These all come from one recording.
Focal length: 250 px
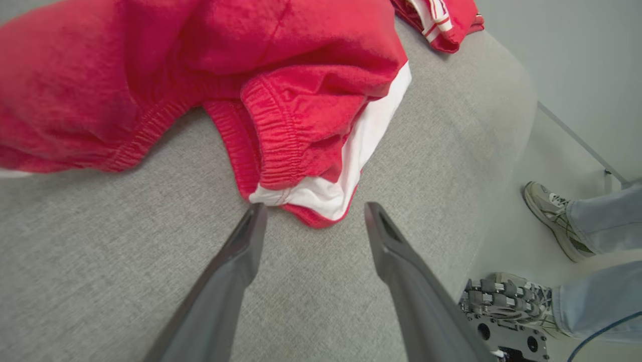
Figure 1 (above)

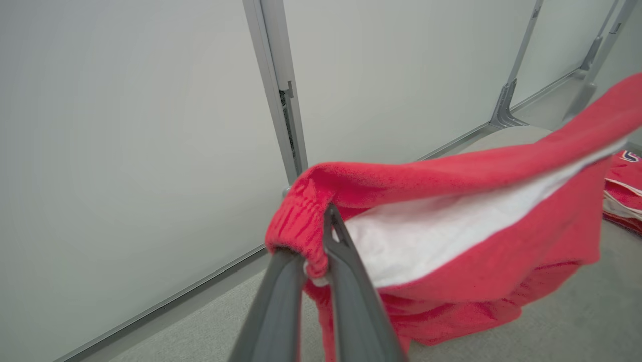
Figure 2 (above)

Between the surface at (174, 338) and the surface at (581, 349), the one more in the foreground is the surface at (581, 349).
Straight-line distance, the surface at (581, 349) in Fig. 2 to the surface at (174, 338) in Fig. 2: 459 mm.
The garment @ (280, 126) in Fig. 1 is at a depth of 119 mm.
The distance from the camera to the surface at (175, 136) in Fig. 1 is 155 mm.
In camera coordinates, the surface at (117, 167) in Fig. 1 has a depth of 130 mm.
